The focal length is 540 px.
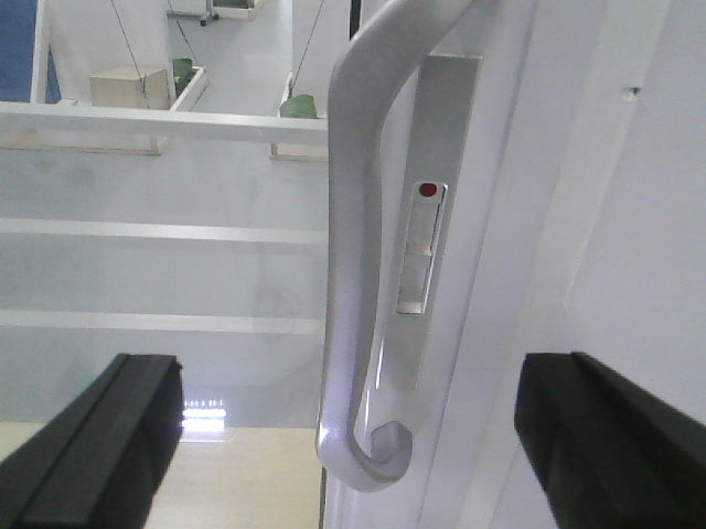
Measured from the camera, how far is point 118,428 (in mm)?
90

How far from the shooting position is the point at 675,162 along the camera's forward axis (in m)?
0.249

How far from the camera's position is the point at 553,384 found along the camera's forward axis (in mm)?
104

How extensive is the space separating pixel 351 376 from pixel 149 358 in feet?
0.599

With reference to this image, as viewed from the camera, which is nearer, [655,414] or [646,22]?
[655,414]

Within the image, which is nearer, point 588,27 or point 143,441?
point 143,441

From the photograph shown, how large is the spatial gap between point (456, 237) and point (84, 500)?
0.248m

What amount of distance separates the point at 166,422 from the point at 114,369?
0.56 inches

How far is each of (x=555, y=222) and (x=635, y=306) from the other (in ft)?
0.193

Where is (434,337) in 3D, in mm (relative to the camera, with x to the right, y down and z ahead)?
(55, 58, 343)

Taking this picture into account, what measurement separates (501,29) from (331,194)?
0.341 ft

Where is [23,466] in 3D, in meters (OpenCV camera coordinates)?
(-0.046, 0.032, 0.079)

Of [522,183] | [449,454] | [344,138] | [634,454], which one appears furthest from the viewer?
[449,454]

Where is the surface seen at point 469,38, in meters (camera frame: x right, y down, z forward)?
(0.054, -0.091, 0.242)

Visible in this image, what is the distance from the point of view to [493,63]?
24.8cm

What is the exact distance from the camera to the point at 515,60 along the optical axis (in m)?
0.247

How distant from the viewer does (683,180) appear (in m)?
0.248

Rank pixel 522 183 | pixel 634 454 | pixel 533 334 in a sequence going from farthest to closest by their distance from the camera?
pixel 533 334 > pixel 522 183 > pixel 634 454

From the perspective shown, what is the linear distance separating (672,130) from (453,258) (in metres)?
0.121

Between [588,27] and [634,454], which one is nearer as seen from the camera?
[634,454]

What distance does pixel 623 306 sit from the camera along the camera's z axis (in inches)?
11.29

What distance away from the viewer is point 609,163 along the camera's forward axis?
27.6 cm

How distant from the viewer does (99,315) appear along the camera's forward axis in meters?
0.384
